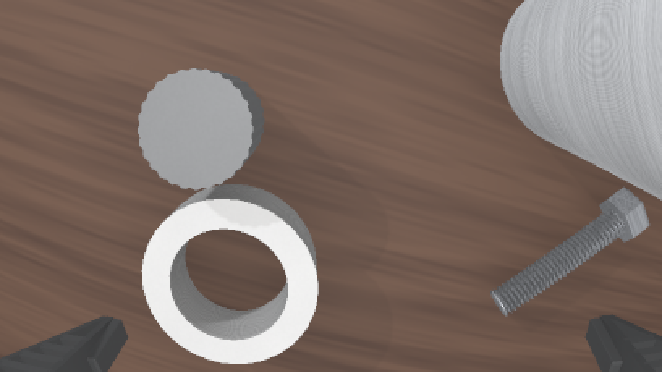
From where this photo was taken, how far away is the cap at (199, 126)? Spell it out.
eleven centimetres
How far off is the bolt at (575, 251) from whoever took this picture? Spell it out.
fourteen centimetres
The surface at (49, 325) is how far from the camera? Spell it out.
fifteen centimetres
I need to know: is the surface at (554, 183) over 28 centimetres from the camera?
nope
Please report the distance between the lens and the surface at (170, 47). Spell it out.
thirteen centimetres
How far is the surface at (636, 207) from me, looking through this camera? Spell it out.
thirteen centimetres
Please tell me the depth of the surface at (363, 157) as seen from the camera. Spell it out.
fourteen centimetres
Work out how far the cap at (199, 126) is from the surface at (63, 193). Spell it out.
six centimetres
